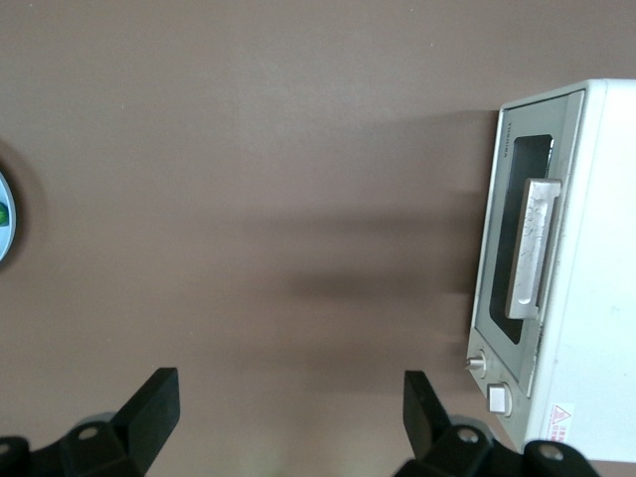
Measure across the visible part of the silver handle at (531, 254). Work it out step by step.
Real size ≈ 13.2 cm
Edges: (521, 318), (544, 179)
Size in pixels = √((544 − 521)² + (318 − 179)²) = 141 px
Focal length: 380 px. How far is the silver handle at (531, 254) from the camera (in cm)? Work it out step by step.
Depth = focal length × real size ÷ size in pixels = 380 × 13.2 ÷ 141 = 35.6 cm
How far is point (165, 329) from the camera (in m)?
0.592
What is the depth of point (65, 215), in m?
0.556
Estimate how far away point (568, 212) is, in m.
0.327
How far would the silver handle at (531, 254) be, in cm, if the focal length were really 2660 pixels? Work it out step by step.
Depth = focal length × real size ÷ size in pixels = 2660 × 13.2 ÷ 141 = 249.0 cm
